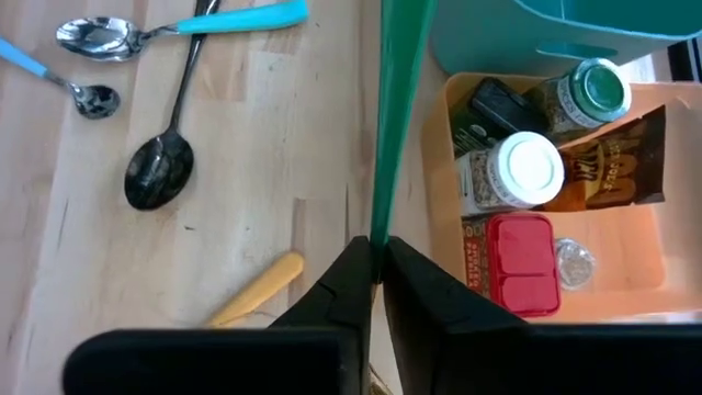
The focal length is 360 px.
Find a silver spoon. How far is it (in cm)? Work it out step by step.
Location: (105, 38)
Endpoints: (59, 43), (299, 22)
Size in the image = sqrt((299 - 59)**2 + (43 - 22)**2) = 241 px
Physical size ~ 18.6 cm
Distance from the camera = focal length * physical size / size in the image = 360 * 18.6 / 241 = 27.8 cm
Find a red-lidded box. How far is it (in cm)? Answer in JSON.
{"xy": [508, 239], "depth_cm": 22.8}
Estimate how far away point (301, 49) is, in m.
0.319
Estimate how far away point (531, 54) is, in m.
0.265
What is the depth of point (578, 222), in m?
0.334
